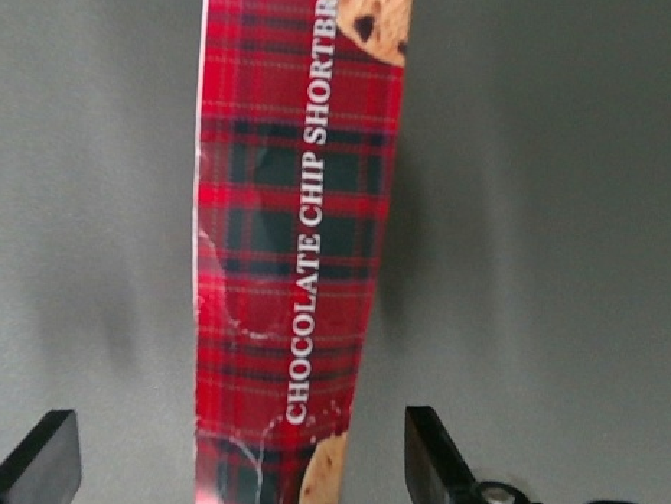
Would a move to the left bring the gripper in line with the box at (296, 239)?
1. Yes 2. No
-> 2. No
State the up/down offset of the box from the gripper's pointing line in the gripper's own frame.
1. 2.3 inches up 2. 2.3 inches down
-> 1. 2.3 inches up
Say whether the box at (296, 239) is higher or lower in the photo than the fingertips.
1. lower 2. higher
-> 2. higher
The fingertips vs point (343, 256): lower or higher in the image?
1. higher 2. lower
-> 2. lower
